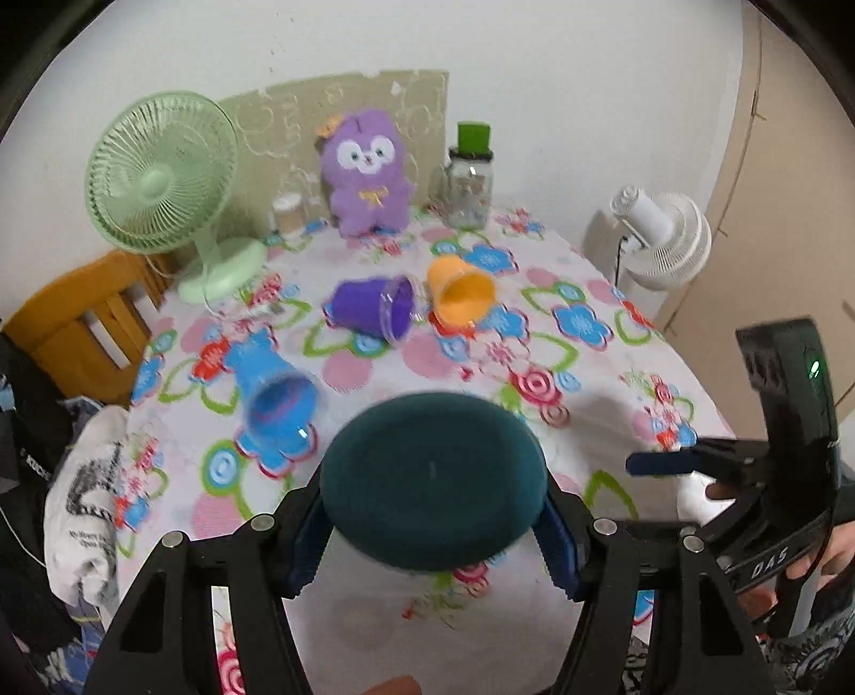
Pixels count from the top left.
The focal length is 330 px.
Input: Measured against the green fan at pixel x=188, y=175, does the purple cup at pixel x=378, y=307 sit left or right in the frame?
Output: right
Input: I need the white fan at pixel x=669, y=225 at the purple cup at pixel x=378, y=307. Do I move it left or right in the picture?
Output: left
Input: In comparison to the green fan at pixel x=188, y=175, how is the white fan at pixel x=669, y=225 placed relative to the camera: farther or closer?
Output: farther
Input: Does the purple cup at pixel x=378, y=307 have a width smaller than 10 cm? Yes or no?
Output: yes
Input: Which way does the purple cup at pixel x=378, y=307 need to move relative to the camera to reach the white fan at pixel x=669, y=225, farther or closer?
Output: farther
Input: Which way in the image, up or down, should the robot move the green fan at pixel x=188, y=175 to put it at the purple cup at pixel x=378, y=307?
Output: down
